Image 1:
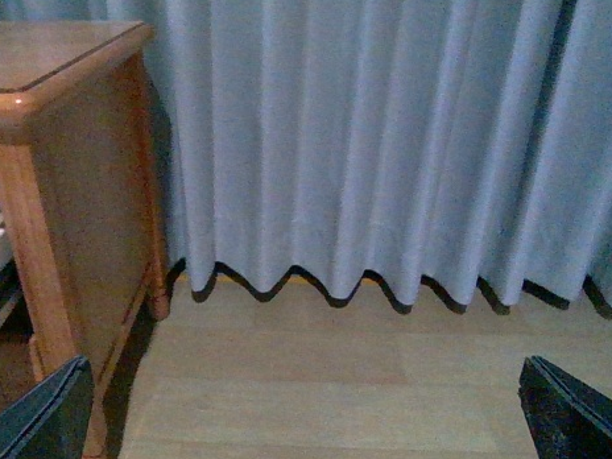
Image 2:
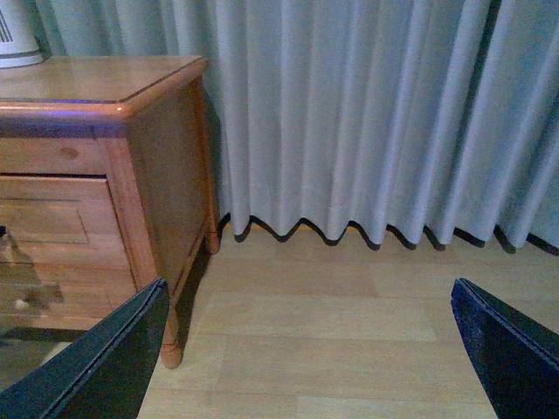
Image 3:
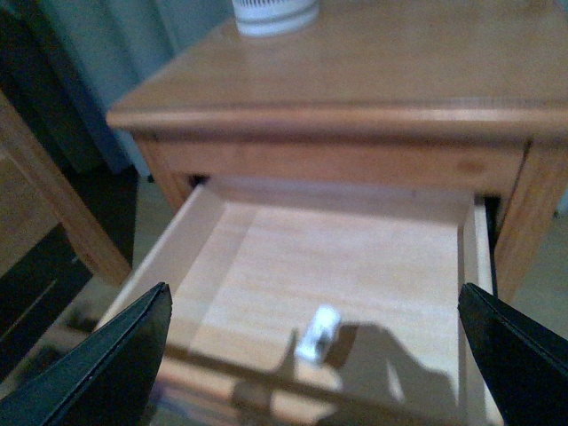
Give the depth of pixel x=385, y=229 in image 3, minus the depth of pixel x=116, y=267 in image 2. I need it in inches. -4.1
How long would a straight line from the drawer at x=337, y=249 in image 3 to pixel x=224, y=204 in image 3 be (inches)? 7.2
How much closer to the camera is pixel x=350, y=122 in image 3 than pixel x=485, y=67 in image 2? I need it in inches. 16.6
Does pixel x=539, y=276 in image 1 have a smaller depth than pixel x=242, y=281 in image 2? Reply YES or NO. NO.
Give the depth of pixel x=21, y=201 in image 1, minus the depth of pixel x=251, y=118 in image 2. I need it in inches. -17.1
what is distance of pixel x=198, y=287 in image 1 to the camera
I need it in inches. 39.5
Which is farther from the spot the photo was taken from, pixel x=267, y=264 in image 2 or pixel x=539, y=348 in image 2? pixel x=267, y=264 in image 2
